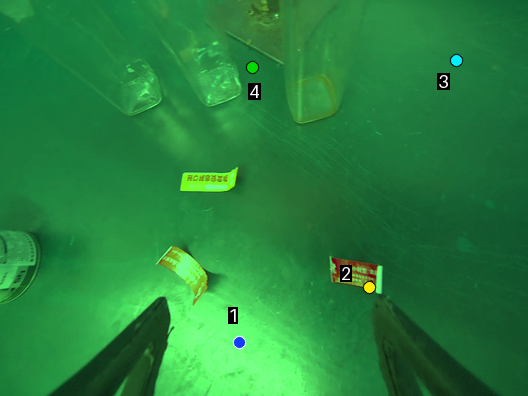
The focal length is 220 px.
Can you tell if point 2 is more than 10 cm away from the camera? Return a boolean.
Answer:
True
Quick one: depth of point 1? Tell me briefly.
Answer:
22 cm from the camera.
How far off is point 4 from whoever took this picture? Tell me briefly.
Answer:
Depth: 29 cm.
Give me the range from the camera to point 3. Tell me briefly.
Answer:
Roughly 25 cm from the viewpoint.
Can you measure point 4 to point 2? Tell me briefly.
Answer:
About 28 cm, straight-line.
